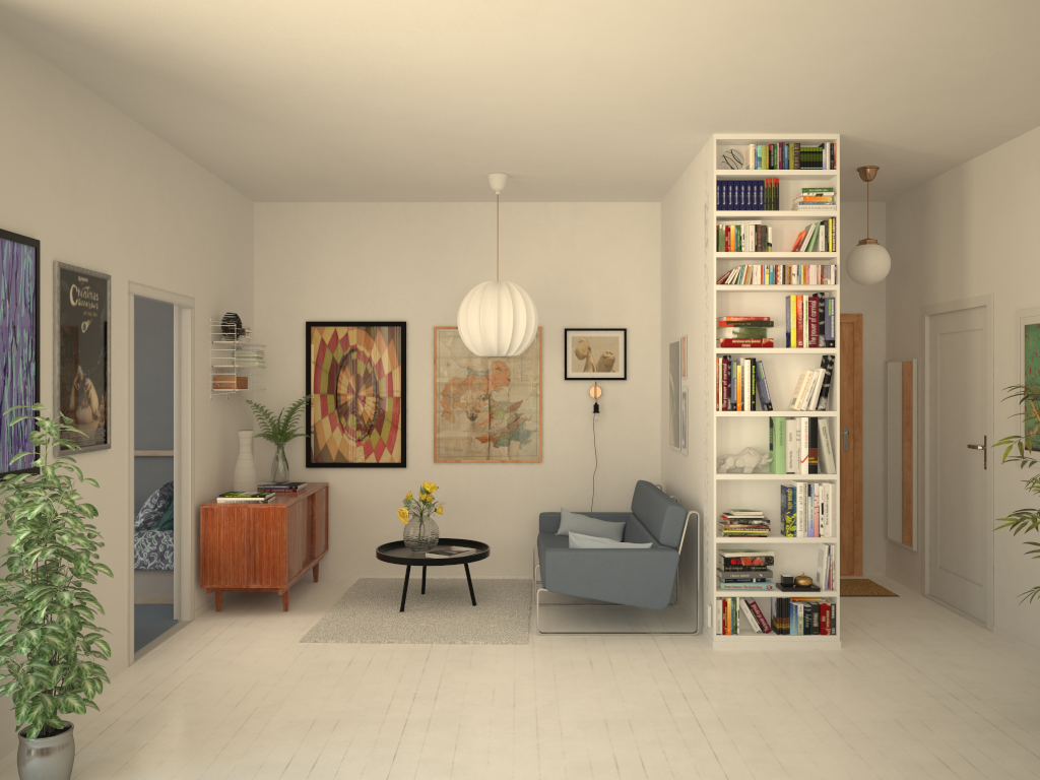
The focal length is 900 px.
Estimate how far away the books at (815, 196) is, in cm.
517.0
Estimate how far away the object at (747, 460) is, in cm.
515.4
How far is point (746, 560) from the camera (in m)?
5.161
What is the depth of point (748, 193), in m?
5.177
